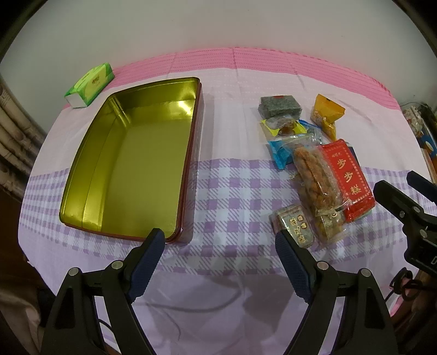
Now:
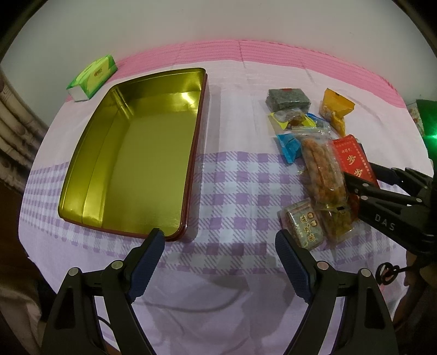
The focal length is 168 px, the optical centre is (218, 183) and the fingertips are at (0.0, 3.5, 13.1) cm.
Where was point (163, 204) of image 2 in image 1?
[159, 210]
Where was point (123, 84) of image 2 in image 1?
[120, 92]
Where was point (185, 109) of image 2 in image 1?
[180, 117]
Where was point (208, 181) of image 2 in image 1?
[202, 187]
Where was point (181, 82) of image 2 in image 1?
[176, 91]
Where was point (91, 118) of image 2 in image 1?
[90, 127]
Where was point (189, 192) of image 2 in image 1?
[184, 197]
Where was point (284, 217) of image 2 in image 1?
[275, 220]
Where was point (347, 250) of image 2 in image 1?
[338, 250]
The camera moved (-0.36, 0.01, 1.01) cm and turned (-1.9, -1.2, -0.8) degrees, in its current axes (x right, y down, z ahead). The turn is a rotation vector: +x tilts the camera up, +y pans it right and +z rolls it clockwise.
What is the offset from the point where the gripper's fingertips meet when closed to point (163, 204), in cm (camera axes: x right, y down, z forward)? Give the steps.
Same point in image 1: (159, 210)
Lens distortion: small
Corrected for the turn = (159, 210) rotated by (1.9, 1.2, 0.8) degrees = (163, 203)
Parallax in y = 203 - 204 = -1 px, too small to triangulate
Depth ≈ 18.4 cm
Right of the camera ≈ -6.3 cm
Down from the camera ≈ 2.4 cm
From the fingertips = (right, down, depth) - fingertips = (-6.3, 2.4, 18.4) - (0.0, 3.5, 13.1) = (-6.3, -1.1, 5.3) cm
Is that point where the fingertips would close? no
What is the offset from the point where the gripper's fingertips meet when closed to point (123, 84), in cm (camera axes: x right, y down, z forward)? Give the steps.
Same point in image 1: (120, 92)
Lens distortion: too large to triangulate
Depth ≈ 21.1 cm
Right of the camera ≈ -15.9 cm
Down from the camera ≈ -16.6 cm
From the fingertips = (right, down, depth) - fingertips = (-15.9, -16.6, 21.1) - (0.0, 3.5, 13.1) = (-15.9, -20.1, 8.0) cm
Is that point where the fingertips would close? no
